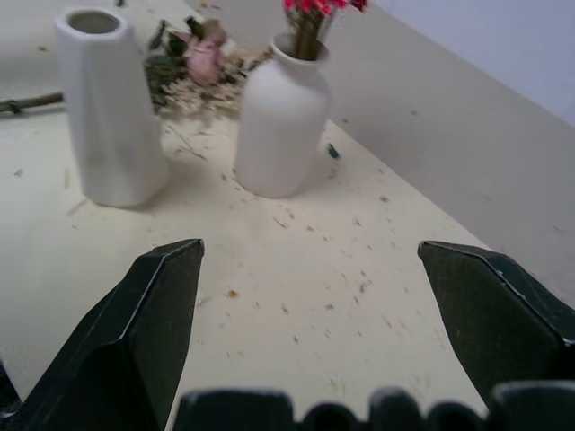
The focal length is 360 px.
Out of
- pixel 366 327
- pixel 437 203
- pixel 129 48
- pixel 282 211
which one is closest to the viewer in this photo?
pixel 129 48

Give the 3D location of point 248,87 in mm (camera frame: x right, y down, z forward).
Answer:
(-30, -107, 298)

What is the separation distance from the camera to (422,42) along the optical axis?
2.263 feet

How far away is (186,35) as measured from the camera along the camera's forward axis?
1.367 feet

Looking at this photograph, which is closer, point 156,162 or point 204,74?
point 156,162

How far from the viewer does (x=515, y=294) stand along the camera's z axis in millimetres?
66

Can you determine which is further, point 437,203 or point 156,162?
point 437,203

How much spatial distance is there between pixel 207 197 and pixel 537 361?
308 mm

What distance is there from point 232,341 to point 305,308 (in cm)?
6.7

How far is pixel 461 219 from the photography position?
1.339 ft

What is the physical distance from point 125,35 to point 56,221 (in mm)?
161

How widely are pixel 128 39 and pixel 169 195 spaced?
144 millimetres

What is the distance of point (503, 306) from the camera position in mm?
69

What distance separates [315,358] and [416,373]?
0.274 feet

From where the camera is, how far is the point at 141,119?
26.2 centimetres

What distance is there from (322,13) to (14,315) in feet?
0.980

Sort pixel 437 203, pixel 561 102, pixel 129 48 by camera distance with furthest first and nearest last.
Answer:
pixel 561 102 > pixel 437 203 > pixel 129 48

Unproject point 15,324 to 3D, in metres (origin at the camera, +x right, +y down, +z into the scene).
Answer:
(-0.179, 0.074, 0.235)

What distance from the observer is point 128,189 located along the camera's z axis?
0.960 feet

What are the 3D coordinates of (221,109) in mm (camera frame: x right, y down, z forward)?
(-75, -126, 428)

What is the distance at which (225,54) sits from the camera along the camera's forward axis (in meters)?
0.430

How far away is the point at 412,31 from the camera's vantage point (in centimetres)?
70.8

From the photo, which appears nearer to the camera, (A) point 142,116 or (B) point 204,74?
(A) point 142,116
